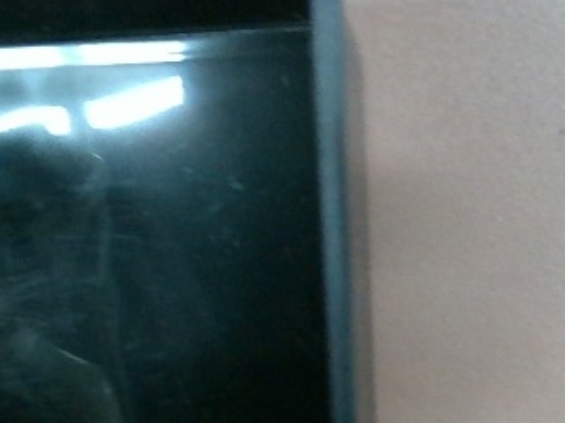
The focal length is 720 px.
Please tell me the depth of the surface at (151, 340) as seen from the camera. [centimeters]
Answer:
22.5 centimetres
What's the range from the camera to the surface at (38, 224)? [centimeters]
Answer:
22.6 centimetres
Checking: how far is the surface at (198, 133) from my camera right now? [centimeters]
Answer:
21.2 centimetres
Depth to the surface at (295, 19), please. [centimeters]
Answer:
19.4 centimetres
Q: distance between the surface at (38, 224) and the surface at (558, 170)? [centimeters]
Answer:
15.3 centimetres
What is the Euclidean distance between the surface at (151, 340) and the surface at (295, 19)? [centimeters]
Answer:
10.4 centimetres
Is the distance from the camera to the surface at (25, 388) greater than the distance to the surface at (558, 170)? (Y/N)
Answer:
Y
